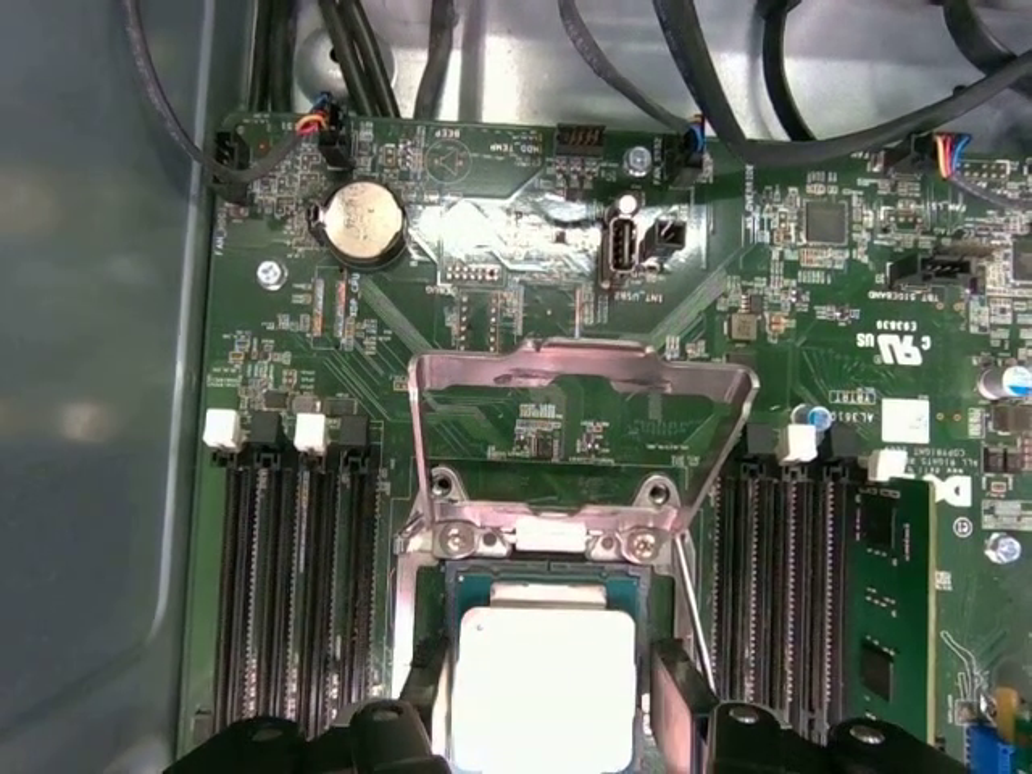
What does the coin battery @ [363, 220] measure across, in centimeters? 2.2 centimeters.
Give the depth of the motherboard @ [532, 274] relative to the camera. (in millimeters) 169 millimeters.
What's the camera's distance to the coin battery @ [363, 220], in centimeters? 16.2 centimeters.
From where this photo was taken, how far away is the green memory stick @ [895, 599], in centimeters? 14.4 centimeters.
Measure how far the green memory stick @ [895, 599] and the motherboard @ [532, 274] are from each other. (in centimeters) 11.6 centimeters.
